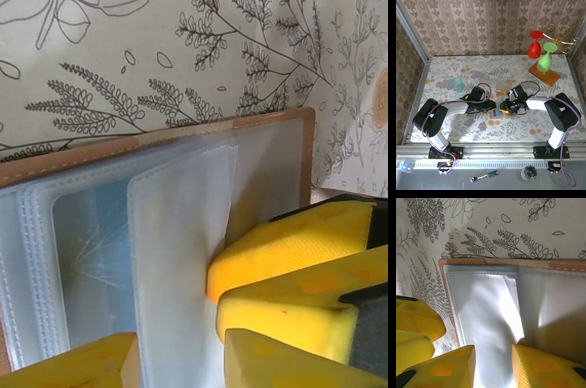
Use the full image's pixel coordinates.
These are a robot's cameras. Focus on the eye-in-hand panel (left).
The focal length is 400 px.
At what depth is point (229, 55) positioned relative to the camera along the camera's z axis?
14.3cm

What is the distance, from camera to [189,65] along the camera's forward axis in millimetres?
129

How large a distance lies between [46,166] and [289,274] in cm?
7.3

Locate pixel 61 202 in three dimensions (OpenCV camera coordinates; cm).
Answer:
(-3.1, 0.2, 9.3)

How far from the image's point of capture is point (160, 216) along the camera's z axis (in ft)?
0.403

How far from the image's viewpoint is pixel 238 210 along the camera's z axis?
159 millimetres

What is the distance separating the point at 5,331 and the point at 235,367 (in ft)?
0.176

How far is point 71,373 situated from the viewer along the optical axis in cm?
7.0

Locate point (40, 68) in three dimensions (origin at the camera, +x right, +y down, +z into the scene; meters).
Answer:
(-0.036, -0.029, 0.092)

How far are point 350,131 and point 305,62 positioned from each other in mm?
72

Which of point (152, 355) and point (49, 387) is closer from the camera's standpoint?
point (49, 387)

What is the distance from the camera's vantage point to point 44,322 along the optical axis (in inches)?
3.80

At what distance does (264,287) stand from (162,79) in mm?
68

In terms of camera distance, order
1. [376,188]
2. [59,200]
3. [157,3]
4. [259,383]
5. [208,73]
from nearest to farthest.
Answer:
[259,383] → [59,200] → [157,3] → [208,73] → [376,188]

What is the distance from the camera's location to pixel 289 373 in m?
0.071

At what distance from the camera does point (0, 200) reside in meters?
0.082

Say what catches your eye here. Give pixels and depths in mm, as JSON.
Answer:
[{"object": "credit cards", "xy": [93, 266], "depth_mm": 104}]
